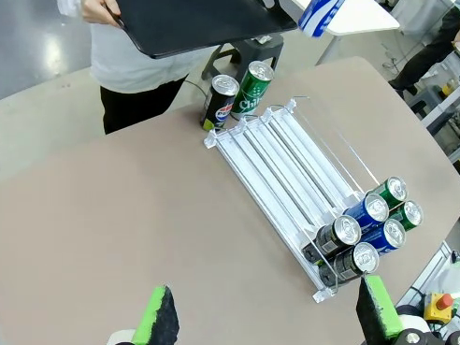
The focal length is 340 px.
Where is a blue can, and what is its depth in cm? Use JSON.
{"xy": [370, 211], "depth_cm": 54.2}
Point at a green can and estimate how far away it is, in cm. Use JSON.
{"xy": [408, 213], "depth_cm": 57.1}
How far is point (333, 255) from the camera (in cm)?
57.2
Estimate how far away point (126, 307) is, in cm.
49.0
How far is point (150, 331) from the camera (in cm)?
12.5
